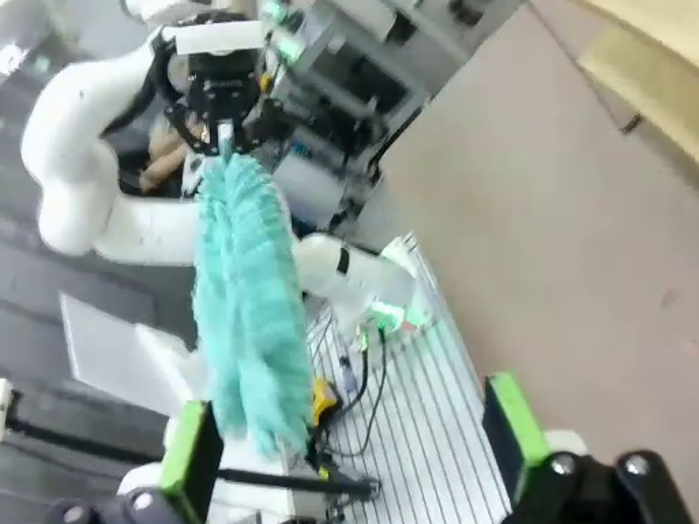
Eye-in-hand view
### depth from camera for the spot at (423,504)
Approx. 80.9 centimeters.

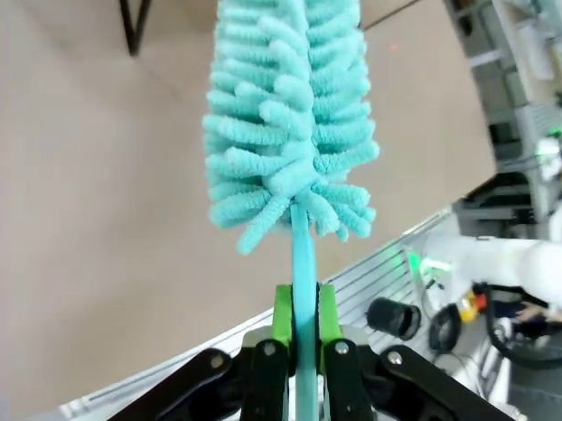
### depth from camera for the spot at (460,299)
Approx. 80.6 centimeters.

